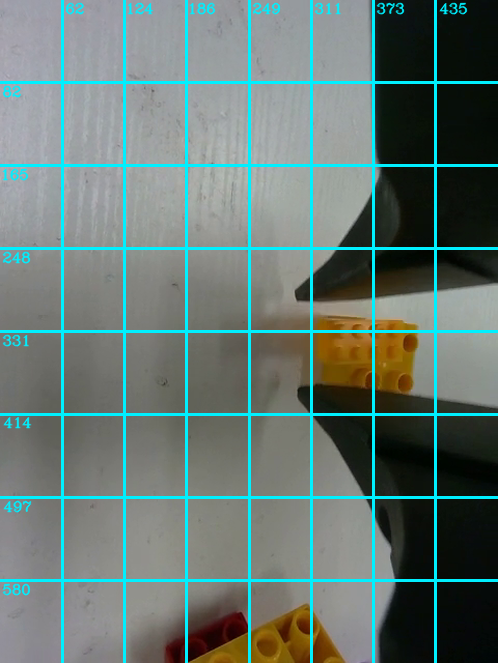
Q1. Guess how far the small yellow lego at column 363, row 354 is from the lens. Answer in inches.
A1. about 6 in

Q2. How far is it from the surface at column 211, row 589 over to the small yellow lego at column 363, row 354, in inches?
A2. about 4 in

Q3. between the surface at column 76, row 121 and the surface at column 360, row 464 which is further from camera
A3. the surface at column 76, row 121

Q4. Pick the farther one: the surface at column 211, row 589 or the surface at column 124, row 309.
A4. the surface at column 211, row 589

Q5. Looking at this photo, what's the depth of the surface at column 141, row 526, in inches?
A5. about 5 in

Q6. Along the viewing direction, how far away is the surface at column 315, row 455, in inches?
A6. about 7 in

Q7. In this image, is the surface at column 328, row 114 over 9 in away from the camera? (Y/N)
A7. N

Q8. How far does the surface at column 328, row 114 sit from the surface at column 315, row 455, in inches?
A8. about 6 in

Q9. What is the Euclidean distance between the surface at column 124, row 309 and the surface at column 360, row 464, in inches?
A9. about 3 in

